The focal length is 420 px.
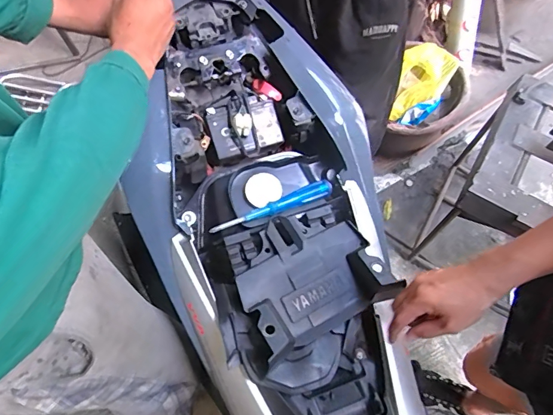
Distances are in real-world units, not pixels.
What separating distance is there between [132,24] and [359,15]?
604 millimetres

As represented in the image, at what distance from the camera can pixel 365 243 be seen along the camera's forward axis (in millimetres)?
597

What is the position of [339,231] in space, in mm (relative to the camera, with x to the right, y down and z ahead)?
(91, 34, 603)

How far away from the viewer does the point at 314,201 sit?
2.089ft

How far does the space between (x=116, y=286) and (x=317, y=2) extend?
2.489 feet

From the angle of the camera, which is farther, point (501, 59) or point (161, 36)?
point (501, 59)

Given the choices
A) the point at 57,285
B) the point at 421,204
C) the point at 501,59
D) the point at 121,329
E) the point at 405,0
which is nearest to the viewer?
the point at 57,285

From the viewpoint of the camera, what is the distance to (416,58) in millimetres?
1370

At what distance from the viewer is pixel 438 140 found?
1570 millimetres

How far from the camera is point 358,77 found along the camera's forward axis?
102.5cm

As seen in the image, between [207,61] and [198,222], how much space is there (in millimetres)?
258

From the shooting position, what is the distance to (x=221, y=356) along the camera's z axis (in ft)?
1.94

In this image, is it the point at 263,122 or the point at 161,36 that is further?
the point at 263,122

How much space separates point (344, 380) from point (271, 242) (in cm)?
21.1

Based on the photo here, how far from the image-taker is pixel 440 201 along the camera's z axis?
4.932ft

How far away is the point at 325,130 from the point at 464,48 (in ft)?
3.52

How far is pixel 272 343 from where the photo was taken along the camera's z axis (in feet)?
1.68

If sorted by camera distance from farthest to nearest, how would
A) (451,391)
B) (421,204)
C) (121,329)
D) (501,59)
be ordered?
(501,59), (421,204), (451,391), (121,329)

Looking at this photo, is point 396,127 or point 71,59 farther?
point 71,59

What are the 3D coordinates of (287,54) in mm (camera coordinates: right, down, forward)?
(17, -243, 668)

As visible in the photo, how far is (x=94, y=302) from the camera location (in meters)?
0.49

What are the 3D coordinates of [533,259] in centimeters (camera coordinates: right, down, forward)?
(29.1, 5.9, 47.7)

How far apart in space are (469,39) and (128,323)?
138.0 centimetres
